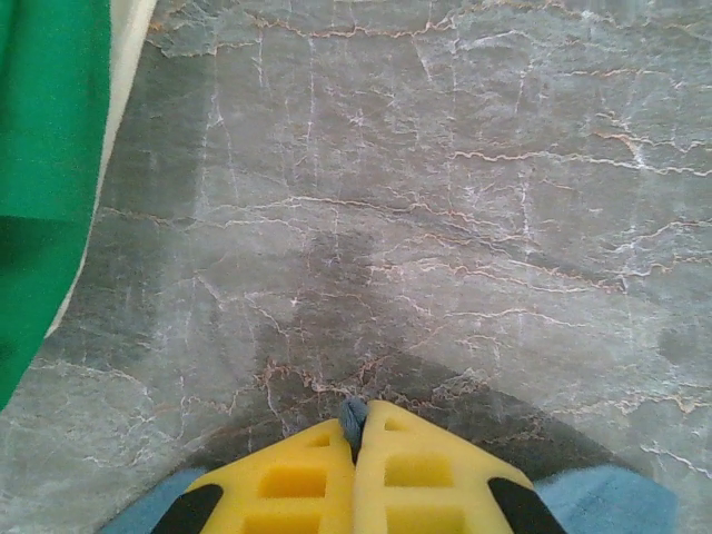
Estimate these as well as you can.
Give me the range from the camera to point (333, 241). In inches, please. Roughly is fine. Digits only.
6
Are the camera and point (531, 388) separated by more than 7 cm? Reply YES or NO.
YES
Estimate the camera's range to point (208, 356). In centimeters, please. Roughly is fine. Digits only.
15
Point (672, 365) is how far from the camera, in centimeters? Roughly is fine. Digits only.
16
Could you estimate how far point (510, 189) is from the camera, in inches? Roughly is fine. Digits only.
6
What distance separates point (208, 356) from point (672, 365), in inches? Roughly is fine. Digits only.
7
